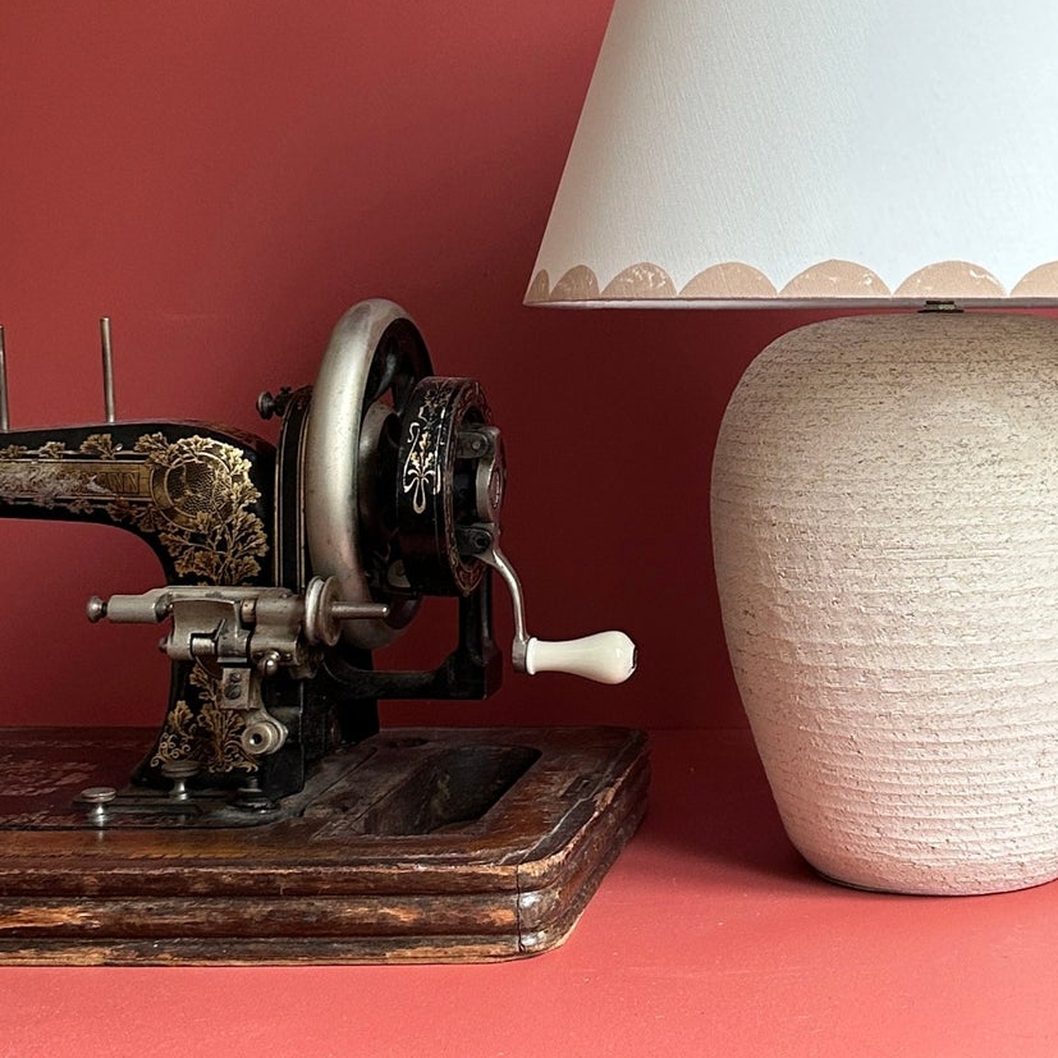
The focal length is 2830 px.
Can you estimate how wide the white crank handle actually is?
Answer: Approx. 0.02 meters.
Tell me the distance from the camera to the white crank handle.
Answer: Approx. 1.35 meters.
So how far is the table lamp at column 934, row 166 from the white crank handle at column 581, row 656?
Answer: Approx. 0.30 meters.
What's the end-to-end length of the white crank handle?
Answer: Approx. 0.06 meters.
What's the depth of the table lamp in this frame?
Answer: Approx. 1.23 meters.
